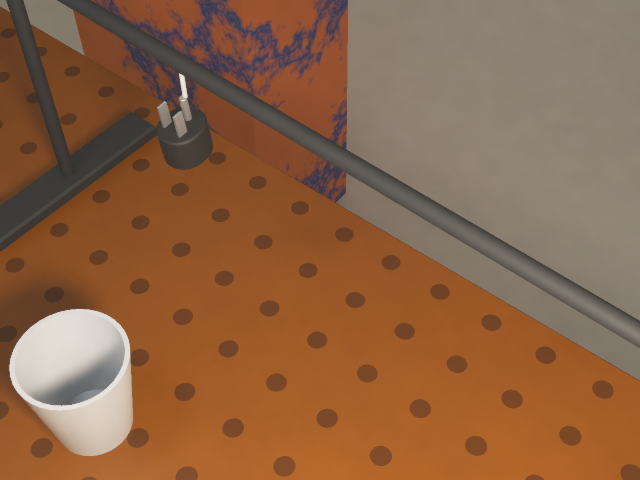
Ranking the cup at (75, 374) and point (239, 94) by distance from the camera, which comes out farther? Looking at the cup at (75, 374) and point (239, 94), the one further back is the cup at (75, 374).
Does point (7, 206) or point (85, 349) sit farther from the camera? Of point (7, 206) and point (85, 349), the one with the larger depth is point (7, 206).
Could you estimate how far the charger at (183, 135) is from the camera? Relative to the camera, the charger at (183, 135) sits at a depth of 564mm.
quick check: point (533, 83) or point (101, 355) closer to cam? Depth-wise, of point (533, 83) and point (101, 355), the nearer is point (101, 355).
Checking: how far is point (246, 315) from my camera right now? The camera is separated from point (246, 315) by 681mm.
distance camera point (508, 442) In this image, the depth of point (508, 442) is roughly 616mm.
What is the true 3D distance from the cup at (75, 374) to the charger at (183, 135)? The Euclidean distance from the cup at (75, 374) to the charger at (183, 135) measures 178mm.
